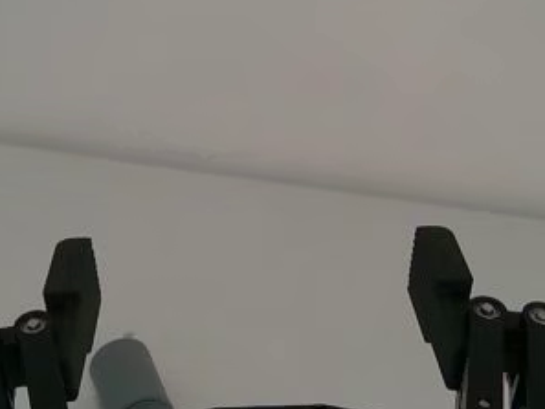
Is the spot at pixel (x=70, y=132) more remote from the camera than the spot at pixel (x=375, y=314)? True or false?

true

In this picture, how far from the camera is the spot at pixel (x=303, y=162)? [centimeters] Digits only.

48.2

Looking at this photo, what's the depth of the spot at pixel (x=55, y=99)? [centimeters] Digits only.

49.2

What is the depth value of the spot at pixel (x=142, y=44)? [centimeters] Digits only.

45.6

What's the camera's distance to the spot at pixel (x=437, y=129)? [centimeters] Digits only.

45.1

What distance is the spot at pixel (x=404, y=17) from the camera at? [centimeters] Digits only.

41.6

